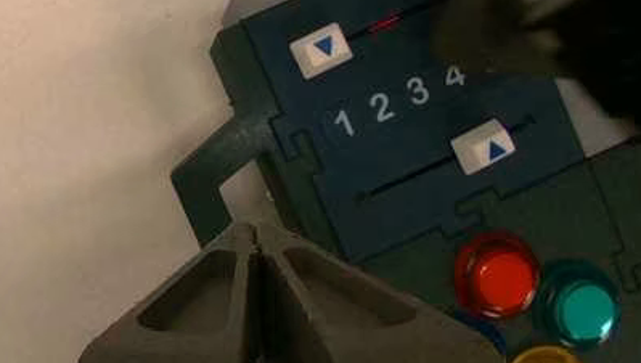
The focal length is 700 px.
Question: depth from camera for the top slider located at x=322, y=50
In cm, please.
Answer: 25.5 cm.

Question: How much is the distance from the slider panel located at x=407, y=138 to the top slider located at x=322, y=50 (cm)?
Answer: 4.6 cm.

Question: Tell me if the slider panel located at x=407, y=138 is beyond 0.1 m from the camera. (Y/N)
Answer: Y.

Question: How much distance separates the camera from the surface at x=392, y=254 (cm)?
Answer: 26.9 cm.

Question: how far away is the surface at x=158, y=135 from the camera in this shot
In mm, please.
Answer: 332 mm.

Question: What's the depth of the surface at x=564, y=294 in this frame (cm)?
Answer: 27.7 cm.

